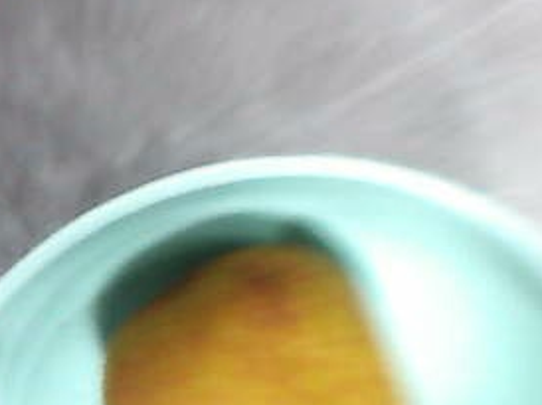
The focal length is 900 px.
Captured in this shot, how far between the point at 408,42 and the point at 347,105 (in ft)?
0.060

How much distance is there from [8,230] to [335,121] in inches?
2.74

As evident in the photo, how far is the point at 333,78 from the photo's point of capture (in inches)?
7.42

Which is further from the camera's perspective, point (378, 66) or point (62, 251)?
point (378, 66)

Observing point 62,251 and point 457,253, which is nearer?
point 62,251

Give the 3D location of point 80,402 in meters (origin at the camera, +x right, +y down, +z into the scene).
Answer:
(-0.039, 0.041, 0.187)

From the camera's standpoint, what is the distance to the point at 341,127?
0.623 ft

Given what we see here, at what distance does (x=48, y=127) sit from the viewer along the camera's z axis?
0.184 metres

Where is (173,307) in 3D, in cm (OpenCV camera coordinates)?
(-1.8, 1.9, 16.5)

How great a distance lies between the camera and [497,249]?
195 millimetres

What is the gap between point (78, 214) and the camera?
18.6cm

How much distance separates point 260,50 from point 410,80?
0.032 metres

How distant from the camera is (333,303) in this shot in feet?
0.538

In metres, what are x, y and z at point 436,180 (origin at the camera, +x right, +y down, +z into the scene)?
(0.036, -0.005, 0.193)

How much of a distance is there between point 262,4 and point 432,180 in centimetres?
5.1

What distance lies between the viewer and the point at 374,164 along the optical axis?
19.1cm

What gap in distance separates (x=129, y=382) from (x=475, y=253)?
82 millimetres

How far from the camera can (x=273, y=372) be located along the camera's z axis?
0.154 m

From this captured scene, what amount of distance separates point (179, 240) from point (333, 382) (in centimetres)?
4.6

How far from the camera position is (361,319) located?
169mm
